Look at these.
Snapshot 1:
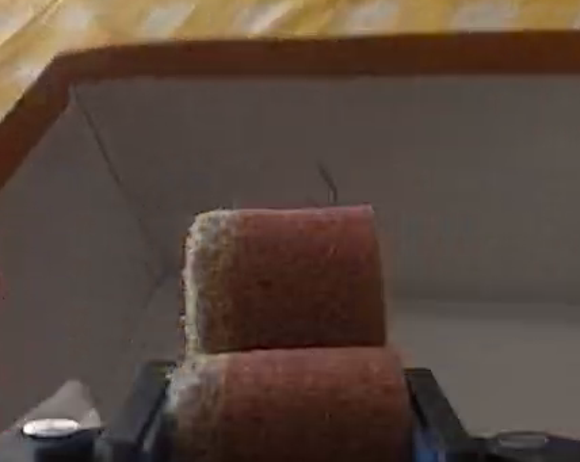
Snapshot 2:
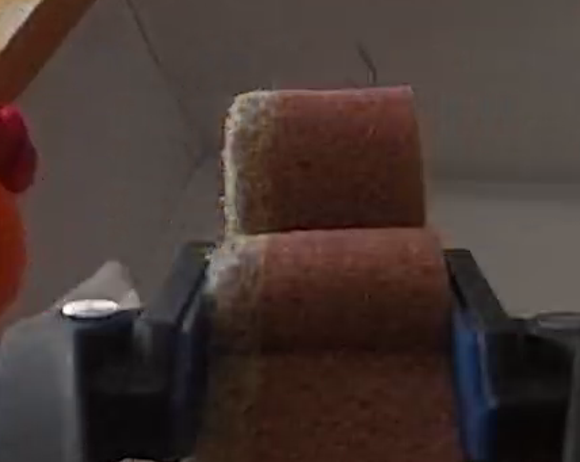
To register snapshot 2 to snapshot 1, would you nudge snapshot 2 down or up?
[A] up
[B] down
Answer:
[B]
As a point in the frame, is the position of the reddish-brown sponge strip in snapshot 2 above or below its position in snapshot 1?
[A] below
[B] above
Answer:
[B]
